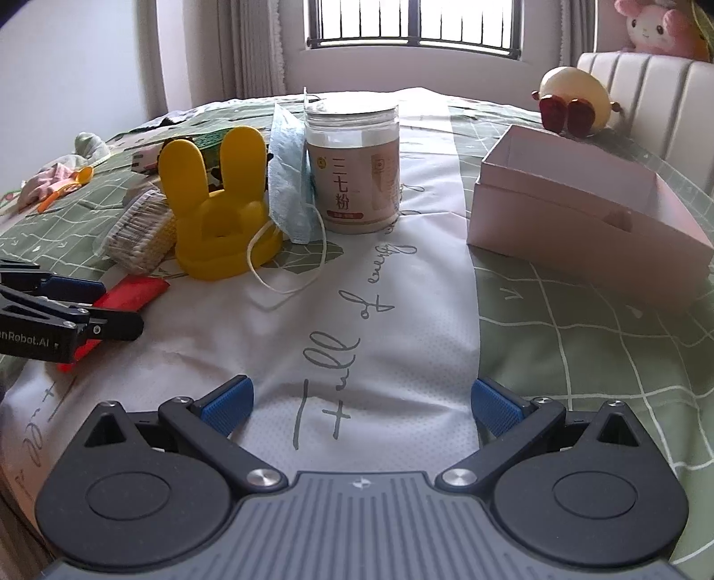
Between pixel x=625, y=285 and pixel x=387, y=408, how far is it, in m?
It's about 0.197m.
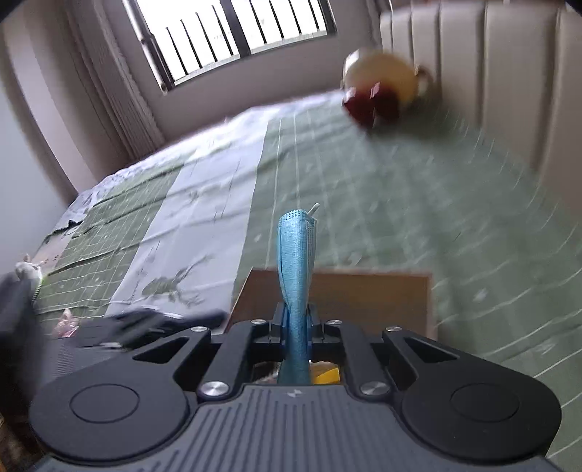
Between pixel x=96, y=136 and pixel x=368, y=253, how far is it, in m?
It's about 2.335m.
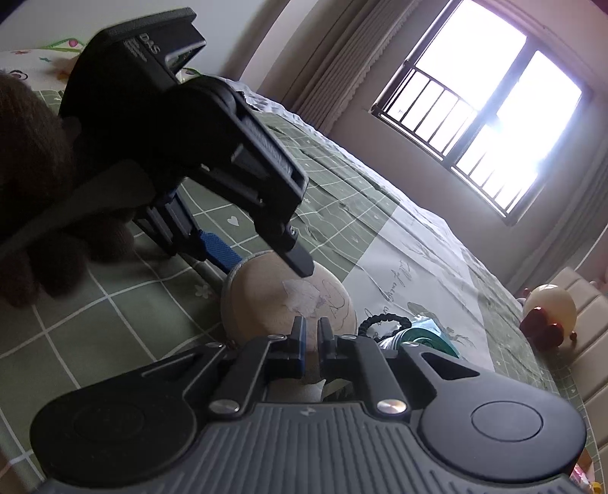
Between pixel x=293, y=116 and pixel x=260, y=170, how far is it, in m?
It's about 1.203m.
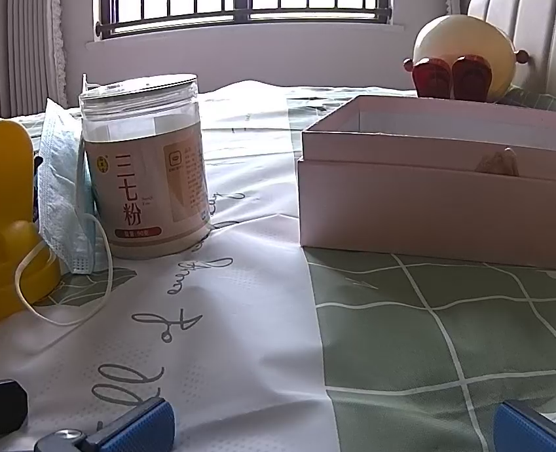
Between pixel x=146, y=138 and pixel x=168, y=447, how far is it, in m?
It's about 0.183m.
